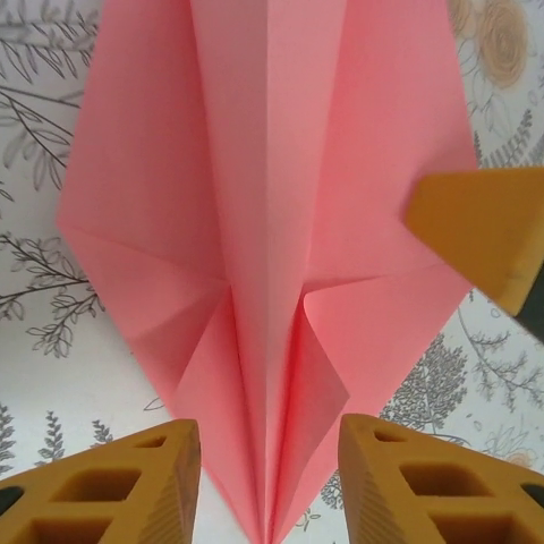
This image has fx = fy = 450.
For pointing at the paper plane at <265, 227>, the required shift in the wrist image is up.
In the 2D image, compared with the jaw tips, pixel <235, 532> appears lower.
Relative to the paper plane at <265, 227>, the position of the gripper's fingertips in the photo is lower.
